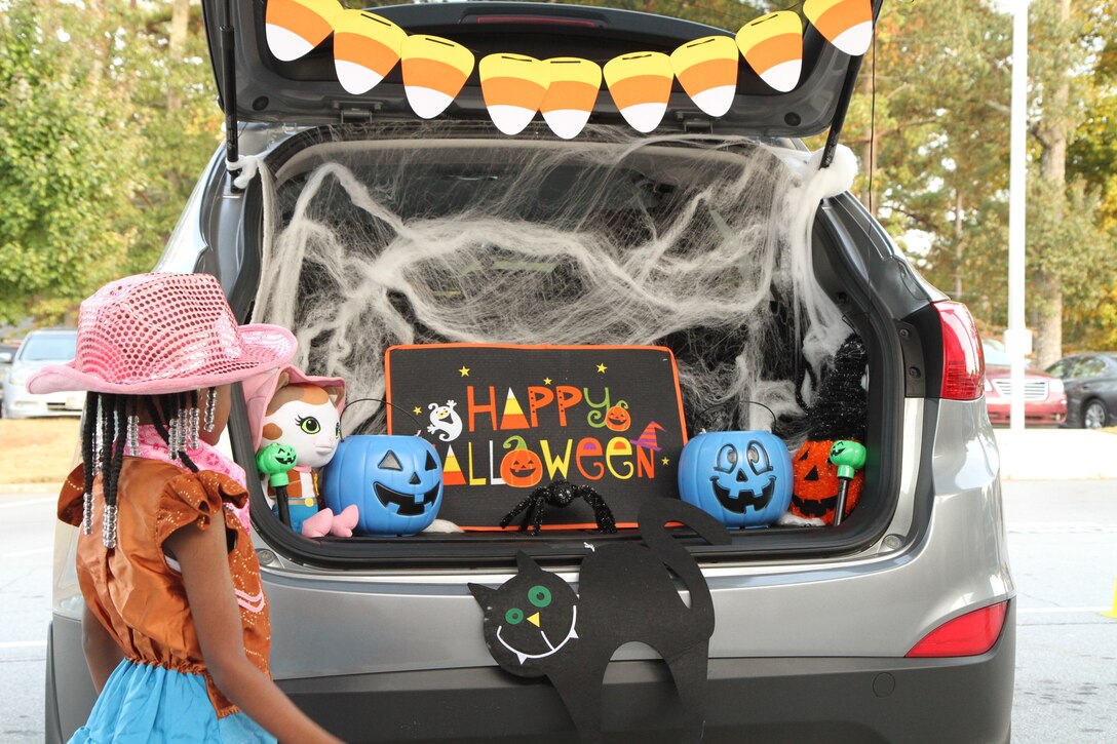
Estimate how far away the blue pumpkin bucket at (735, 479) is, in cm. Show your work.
Opposite edges: (677, 475), (793, 475)
True size ~ 32.8 cm
Size in pixels = 793 - 677 = 116 px
Focal length ~ 1110 px
Distance = focal length * true size / size in pixels = 1110 * 32.8 / 116 = 313.9 cm
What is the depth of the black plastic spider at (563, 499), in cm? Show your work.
Opposite edges: (499, 524), (616, 523)
True size ~ 32.4 cm
Size in pixels = sqrt((616 - 499)**2 + (524 - 523)**2) = 117 px
Distance = focal length * true size / size in pixels = 1110 * 32.4 / 117 = 307.4 cm
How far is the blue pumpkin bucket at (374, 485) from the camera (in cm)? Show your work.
Opposite edges: (320, 486), (443, 486)
True size ~ 32.8 cm
Size in pixels = 443 - 320 = 123 px
Distance = focal length * true size / size in pixels = 1110 * 32.8 / 123 = 296.0 cm
